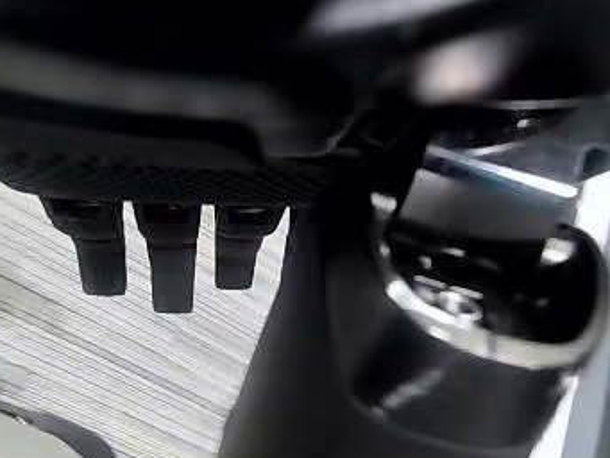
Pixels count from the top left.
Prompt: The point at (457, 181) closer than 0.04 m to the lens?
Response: Nope

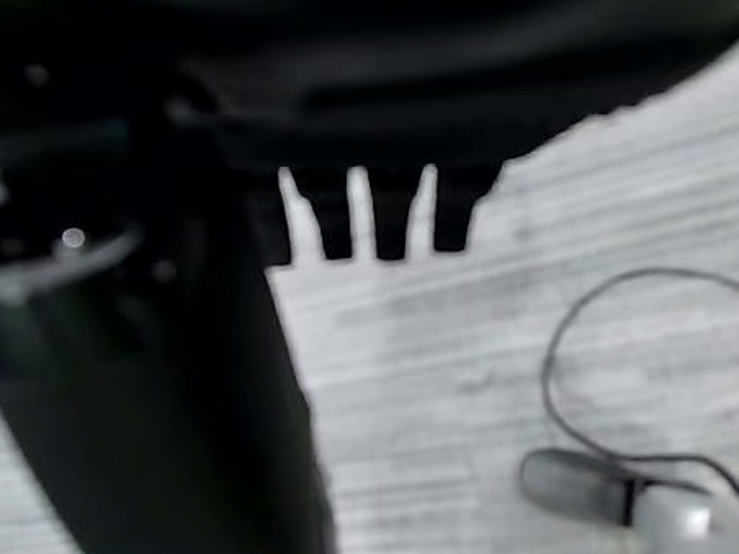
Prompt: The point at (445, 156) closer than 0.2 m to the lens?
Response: Yep

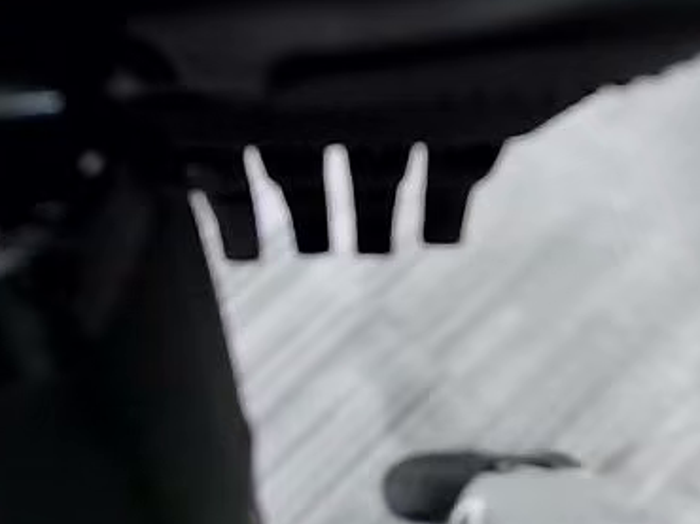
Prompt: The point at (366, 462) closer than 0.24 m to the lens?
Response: Nope

